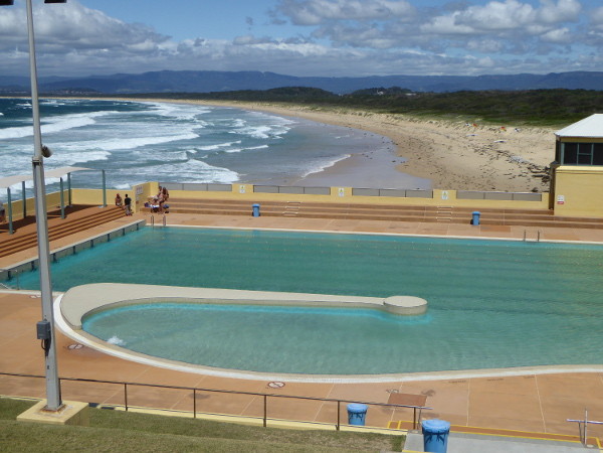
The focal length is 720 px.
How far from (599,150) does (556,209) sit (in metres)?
3.34

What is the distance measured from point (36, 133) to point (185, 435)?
205 inches

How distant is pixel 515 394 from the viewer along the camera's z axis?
15.6 metres

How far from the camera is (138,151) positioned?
78688mm

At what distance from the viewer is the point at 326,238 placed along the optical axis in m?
32.9

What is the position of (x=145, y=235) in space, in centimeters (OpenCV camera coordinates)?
(-727, 40, 3372)

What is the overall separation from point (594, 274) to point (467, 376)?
12240 mm

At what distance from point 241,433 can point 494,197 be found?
26524 millimetres

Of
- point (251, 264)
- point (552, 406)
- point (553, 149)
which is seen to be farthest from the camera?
point (553, 149)

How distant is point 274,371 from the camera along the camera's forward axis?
57.2 feet

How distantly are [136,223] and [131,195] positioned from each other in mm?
3067

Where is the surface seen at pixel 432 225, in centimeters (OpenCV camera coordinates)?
(627, -2, 3466)

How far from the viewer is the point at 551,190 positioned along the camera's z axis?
116 feet

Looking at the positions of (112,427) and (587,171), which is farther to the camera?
(587,171)

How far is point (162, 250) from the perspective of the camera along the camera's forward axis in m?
30.7

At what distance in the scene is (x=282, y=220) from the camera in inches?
1416

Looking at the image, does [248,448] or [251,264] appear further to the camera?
[251,264]

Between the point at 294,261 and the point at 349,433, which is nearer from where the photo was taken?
the point at 349,433

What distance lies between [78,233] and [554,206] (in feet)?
73.1

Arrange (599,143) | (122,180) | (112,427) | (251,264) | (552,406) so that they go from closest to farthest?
(112,427) < (552,406) < (251,264) < (599,143) < (122,180)

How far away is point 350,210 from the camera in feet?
120

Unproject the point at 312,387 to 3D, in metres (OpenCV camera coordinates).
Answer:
(0.24, 3.57, 16.16)

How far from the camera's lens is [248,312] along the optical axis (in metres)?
22.3
